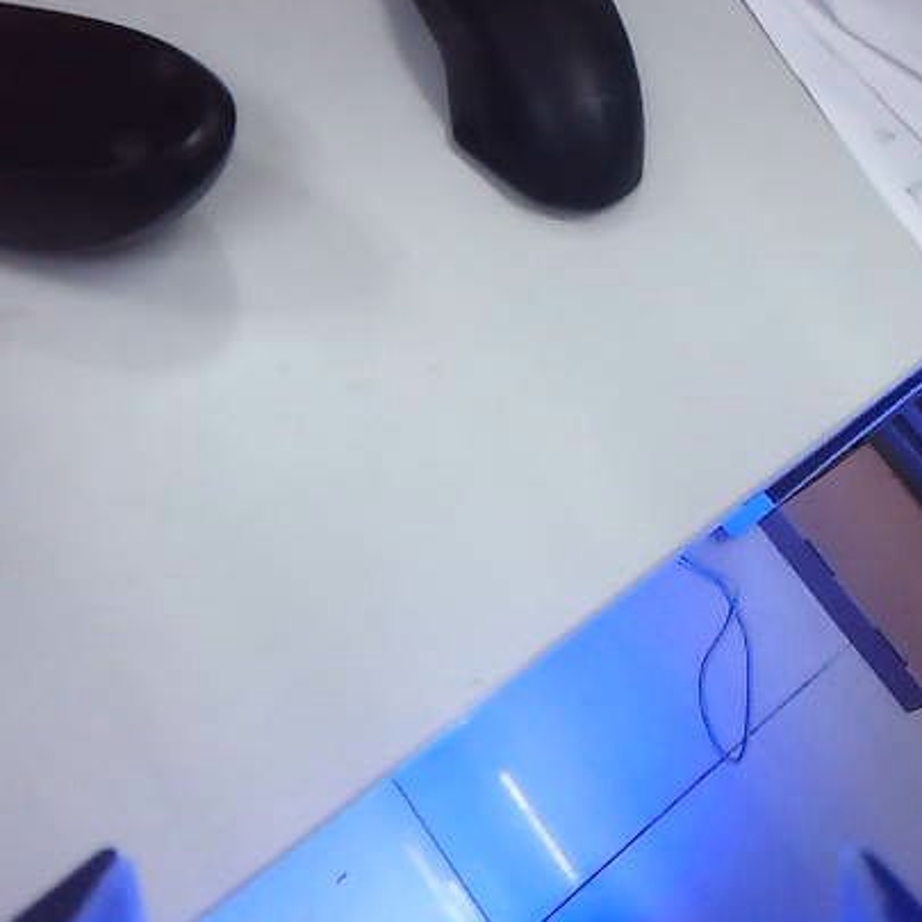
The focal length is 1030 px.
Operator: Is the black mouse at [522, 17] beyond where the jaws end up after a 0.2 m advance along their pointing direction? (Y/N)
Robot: Y
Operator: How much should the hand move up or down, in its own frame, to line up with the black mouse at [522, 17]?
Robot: up by 0.042 m
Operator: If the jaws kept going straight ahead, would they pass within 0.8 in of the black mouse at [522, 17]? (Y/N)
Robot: N
